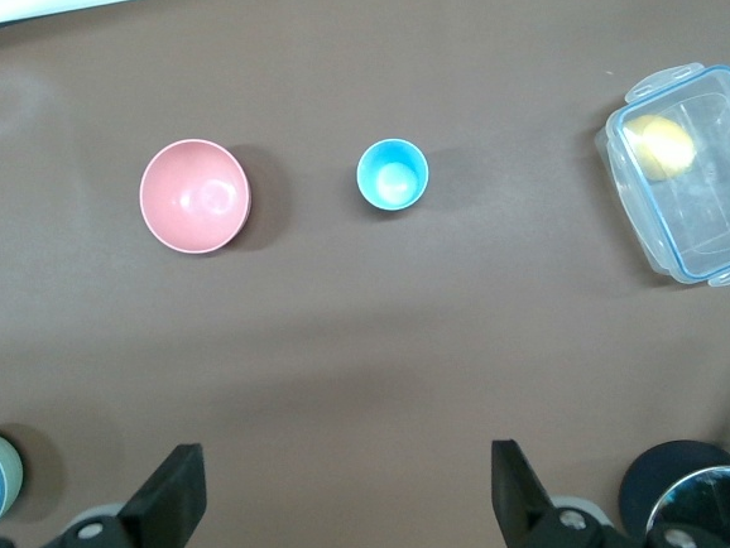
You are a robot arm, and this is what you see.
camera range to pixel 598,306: 58 centimeters
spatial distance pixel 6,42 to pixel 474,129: 62 centimeters
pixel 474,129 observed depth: 59 centimeters
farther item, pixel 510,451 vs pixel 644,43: Pixel 644,43
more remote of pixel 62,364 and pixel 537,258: Pixel 62,364
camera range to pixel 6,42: 66 centimeters
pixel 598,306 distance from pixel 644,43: 31 centimeters
